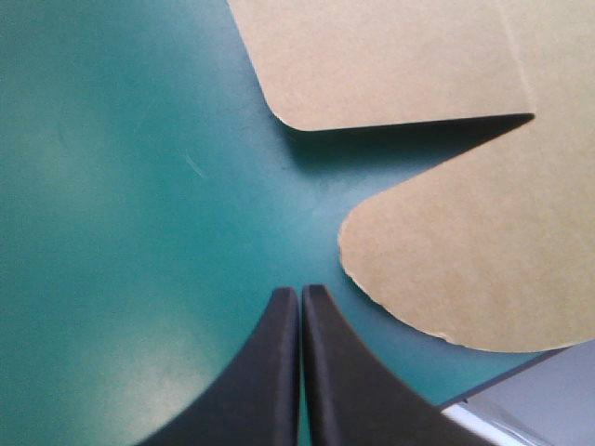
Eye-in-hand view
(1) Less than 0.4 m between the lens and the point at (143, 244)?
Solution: yes
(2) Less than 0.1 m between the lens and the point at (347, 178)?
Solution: no
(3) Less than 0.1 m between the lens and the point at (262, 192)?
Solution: no
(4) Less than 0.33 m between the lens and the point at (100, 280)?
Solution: yes
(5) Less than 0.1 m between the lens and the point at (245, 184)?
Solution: no
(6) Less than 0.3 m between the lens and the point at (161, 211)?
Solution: yes
